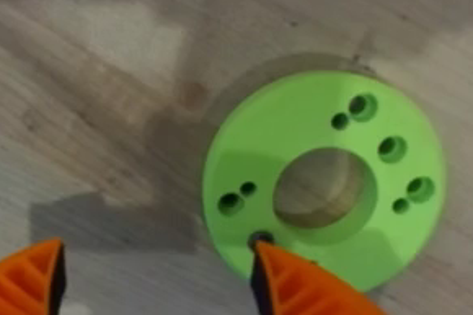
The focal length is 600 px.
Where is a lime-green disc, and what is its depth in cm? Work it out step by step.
Position in the image: (317, 110)
Opposite edges: (207, 163), (444, 192)
Size in the image = √((444 − 207)² + (192 − 163)²) = 239 px
True size ≈ 8.7 cm
Depth = focal length × true size / size in the image = 600 × 8.7 / 239 = 21.8 cm
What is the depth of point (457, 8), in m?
0.212
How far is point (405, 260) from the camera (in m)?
0.226
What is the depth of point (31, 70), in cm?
22.7
